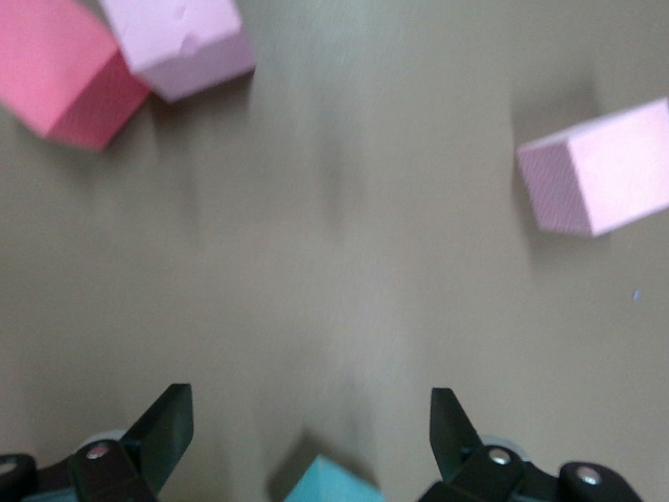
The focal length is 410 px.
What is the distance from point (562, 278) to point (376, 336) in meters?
0.147

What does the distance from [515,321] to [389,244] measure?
0.377ft

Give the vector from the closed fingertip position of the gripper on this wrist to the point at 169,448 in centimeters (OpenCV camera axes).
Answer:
(-4.4, 0.1, -3.3)

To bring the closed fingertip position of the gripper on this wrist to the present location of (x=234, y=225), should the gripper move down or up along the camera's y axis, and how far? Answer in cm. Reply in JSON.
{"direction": "up", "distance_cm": 8.3}

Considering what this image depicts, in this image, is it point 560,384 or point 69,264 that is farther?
point 560,384

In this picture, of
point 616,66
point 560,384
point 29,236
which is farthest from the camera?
point 560,384

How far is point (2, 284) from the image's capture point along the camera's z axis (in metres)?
0.266

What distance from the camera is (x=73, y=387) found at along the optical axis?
0.279 metres

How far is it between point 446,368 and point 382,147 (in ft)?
0.554

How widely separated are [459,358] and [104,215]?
26.9 cm

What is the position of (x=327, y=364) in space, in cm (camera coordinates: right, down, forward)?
(-0.7, 7.9, 29.4)

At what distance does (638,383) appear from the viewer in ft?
1.057

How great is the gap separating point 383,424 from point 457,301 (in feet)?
0.354

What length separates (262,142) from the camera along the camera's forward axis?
0.270 m

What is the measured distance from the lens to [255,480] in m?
0.301

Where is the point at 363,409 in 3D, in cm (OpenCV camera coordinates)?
(1.9, 11.5, 30.2)

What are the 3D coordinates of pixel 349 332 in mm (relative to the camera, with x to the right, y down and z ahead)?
(9, 55, 293)

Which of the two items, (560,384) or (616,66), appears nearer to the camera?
(616,66)

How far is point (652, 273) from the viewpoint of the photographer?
1.018ft

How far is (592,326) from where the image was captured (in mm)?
311

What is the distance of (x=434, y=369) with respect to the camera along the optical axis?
30.3 cm

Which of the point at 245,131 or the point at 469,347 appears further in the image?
the point at 469,347

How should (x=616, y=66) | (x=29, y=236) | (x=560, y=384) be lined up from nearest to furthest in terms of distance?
1. (x=29, y=236)
2. (x=616, y=66)
3. (x=560, y=384)

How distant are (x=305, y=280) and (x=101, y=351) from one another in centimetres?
14.9

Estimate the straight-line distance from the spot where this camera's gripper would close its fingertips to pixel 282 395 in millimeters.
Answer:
139

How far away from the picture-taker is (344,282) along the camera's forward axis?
0.288 meters

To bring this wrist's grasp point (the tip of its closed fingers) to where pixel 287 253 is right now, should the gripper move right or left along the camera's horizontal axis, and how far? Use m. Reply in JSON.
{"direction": "left", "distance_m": 0.024}
